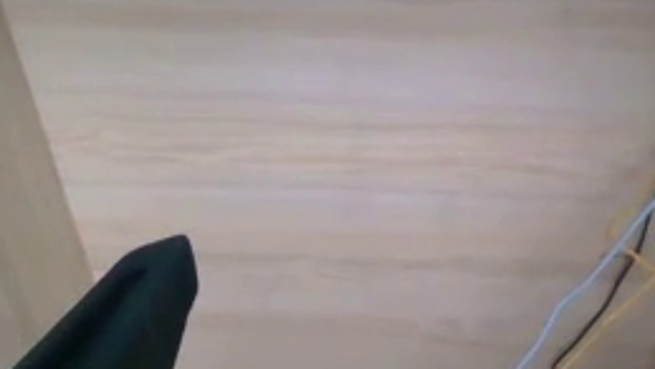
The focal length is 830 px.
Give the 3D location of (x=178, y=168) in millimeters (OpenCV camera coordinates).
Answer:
(-157, -12, 991)

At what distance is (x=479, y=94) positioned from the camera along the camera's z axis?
0.90 metres

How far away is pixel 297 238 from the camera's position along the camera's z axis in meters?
1.04

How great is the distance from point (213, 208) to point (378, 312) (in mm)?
251

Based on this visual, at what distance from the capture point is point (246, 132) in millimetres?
955

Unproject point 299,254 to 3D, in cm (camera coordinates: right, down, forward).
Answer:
(-2.9, 8.8, 105.6)

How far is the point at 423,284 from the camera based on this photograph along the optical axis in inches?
42.24

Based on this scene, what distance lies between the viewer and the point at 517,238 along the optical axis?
1.02 metres

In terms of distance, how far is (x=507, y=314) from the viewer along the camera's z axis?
1096 millimetres

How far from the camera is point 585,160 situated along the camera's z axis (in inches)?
36.95

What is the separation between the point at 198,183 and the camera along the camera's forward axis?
1.00 meters

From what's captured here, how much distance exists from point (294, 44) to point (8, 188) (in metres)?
0.31

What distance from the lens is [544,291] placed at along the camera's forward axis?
3.505ft

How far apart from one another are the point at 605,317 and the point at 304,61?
1.693ft

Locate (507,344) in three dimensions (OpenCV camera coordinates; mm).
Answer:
(244, 220, 1132)
